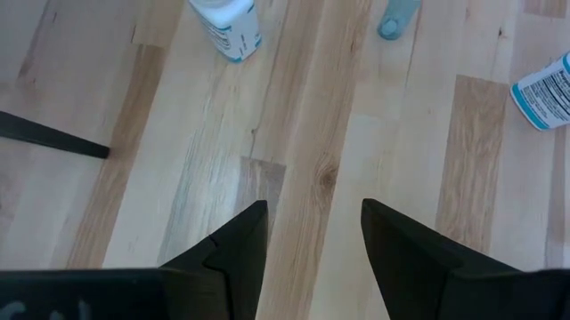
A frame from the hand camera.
Operator: A sideways reach starts at the white bottle at (228, 16) and ends at the small bottle at (398, 13). Which image direction is that, right or left?
A) left
B) right
Robot: B
Operator: If this image were projected onto a thin translucent screen, which side of the small bottle at (398, 13) would the white bottle at (228, 16) seem to be on, right or left, to someone standing behind the screen?
A) right
B) left
Robot: A
